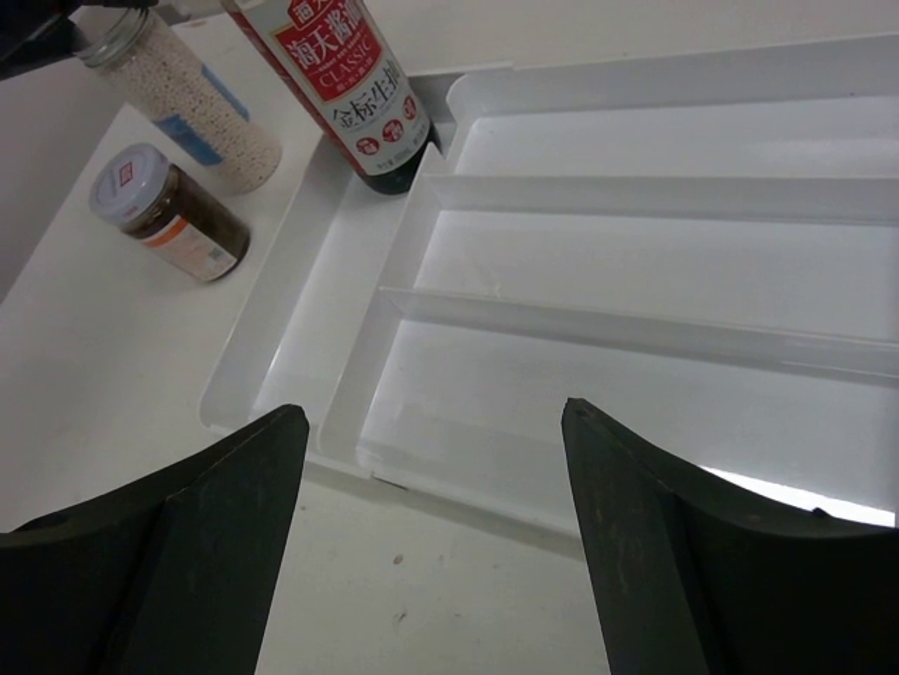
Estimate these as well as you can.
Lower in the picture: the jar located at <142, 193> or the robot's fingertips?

The robot's fingertips

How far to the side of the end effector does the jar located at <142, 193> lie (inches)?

Left: 7.8 in

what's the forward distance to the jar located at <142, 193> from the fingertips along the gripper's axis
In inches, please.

9.0 in

